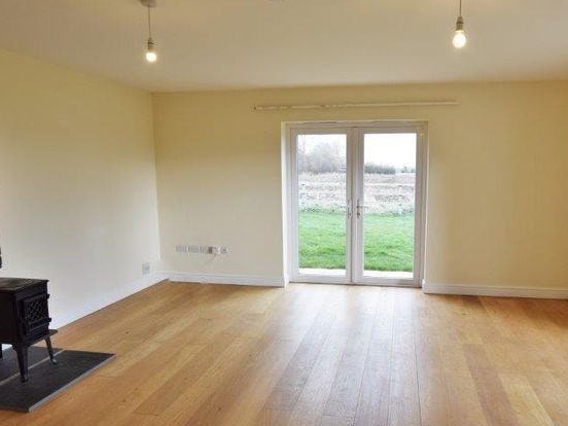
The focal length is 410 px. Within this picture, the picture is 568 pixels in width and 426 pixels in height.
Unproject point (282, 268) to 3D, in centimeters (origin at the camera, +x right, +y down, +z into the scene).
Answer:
(0, 69, 508)

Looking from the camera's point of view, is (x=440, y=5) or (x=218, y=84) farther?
(x=218, y=84)

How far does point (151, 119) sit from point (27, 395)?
11.4 feet

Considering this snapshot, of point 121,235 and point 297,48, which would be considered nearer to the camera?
point 297,48

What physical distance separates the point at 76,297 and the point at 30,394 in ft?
5.10

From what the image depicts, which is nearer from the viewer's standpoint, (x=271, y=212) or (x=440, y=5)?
(x=440, y=5)

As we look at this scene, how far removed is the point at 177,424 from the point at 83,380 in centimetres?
96

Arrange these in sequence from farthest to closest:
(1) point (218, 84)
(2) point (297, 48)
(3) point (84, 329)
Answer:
(1) point (218, 84) → (3) point (84, 329) → (2) point (297, 48)

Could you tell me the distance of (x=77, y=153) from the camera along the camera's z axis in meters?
4.20

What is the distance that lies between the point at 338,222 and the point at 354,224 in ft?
0.71

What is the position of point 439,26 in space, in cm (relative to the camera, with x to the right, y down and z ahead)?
(105, -125, 266)

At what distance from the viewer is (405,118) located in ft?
14.8

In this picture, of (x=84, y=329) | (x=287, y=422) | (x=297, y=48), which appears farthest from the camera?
(x=84, y=329)

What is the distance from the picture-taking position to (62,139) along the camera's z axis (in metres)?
4.03

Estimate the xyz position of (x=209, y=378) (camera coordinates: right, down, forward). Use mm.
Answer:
(-504, 1146, 2870)

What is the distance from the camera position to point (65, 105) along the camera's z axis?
13.4 feet

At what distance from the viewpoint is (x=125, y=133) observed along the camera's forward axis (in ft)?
15.9

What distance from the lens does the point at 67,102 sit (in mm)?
4098

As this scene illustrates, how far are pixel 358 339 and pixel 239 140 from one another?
9.25 feet

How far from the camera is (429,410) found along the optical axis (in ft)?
7.62

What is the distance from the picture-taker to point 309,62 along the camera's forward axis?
364cm

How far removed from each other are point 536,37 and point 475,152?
66.4 inches

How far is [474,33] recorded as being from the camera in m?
2.76
